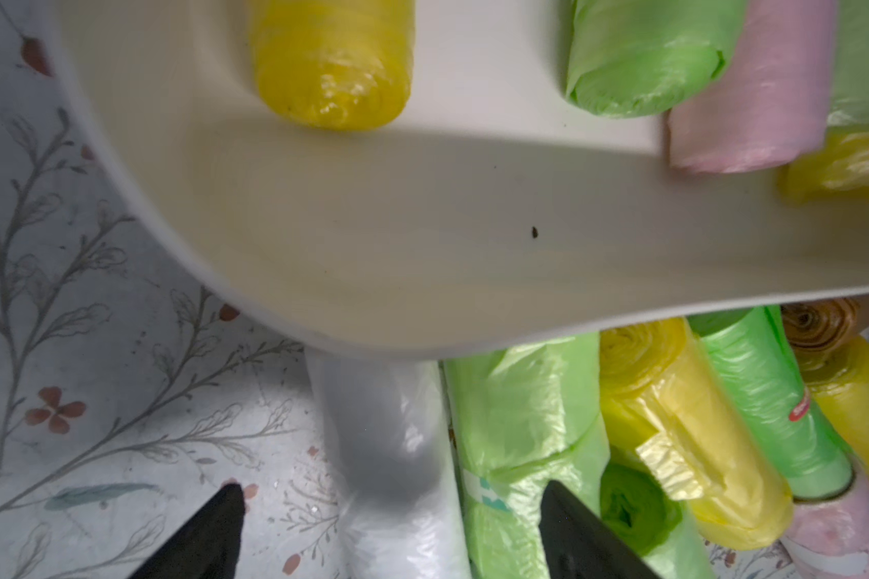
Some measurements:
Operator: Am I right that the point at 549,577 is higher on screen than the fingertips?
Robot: no
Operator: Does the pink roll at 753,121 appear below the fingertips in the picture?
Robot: no
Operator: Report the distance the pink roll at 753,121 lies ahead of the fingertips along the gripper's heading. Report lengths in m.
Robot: 0.089
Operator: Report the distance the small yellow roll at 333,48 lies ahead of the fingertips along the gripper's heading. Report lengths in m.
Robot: 0.034
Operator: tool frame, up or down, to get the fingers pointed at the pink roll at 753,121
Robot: up
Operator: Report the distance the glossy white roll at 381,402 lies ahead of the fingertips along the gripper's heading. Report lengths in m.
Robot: 0.011
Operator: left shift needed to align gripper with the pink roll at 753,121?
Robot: no
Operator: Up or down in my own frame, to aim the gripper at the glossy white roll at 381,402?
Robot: up
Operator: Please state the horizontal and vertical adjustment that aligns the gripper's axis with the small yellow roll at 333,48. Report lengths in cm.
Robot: left: 1.3, up: 10.2
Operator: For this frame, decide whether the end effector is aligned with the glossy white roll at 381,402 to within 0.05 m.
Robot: yes
